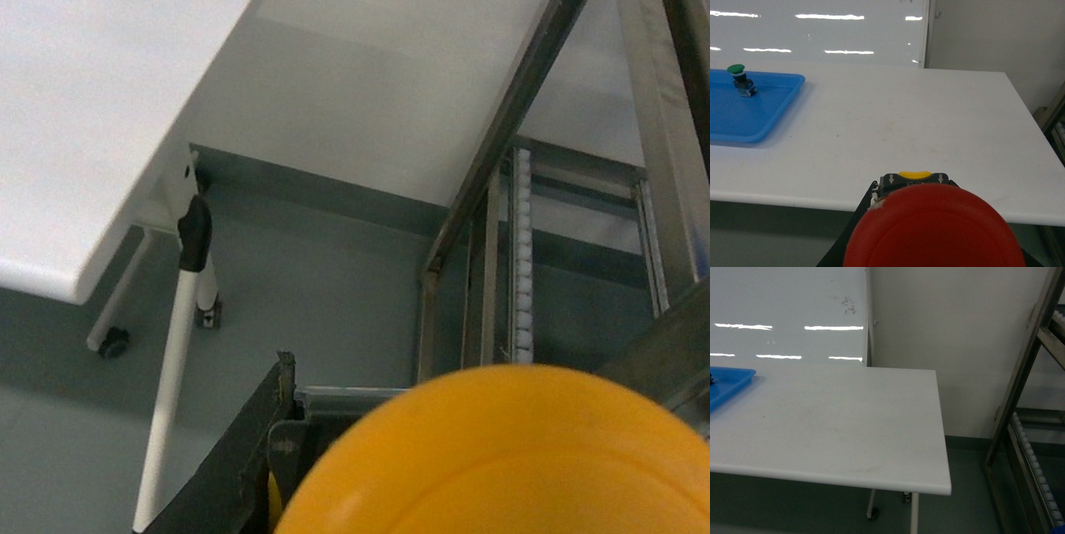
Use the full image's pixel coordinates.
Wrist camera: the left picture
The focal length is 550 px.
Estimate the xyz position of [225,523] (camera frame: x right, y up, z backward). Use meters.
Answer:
(-0.015, -0.030, -0.065)

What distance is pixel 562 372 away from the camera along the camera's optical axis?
0.071m

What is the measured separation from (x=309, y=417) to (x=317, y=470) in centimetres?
1.5

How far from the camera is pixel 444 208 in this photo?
138.3 cm

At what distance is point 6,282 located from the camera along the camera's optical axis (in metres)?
0.333

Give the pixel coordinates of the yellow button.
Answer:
(512, 475)

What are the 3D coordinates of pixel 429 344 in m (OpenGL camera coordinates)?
(0.155, -0.163, -1.165)

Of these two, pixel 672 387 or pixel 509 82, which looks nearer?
pixel 672 387

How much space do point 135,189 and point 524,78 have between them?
70.3cm

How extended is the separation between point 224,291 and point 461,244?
0.544m

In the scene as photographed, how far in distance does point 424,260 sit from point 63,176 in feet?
3.591

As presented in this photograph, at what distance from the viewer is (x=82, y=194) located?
374 mm

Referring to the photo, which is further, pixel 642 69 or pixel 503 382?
pixel 642 69

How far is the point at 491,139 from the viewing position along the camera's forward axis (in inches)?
38.82

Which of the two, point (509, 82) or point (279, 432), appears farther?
point (509, 82)

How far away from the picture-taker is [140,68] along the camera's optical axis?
47.3 cm

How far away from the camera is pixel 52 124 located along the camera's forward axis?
411mm

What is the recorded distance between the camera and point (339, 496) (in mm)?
61
